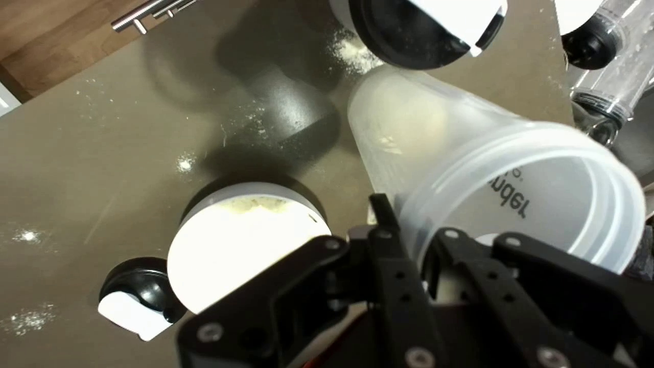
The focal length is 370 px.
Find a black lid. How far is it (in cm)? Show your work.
Pixel: (593, 42)
Opposite edges: (580, 26), (607, 65)
Apparent size = sqrt((607 - 580)^2 + (65 - 26)^2) = 47 px
Real size ≈ 7.1 cm
Depth = focal length * real size / apparent size = 370 * 7.1 / 47 = 55.9 cm
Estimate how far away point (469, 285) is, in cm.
10.1
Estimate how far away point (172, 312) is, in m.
0.42
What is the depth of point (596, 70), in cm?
59.5
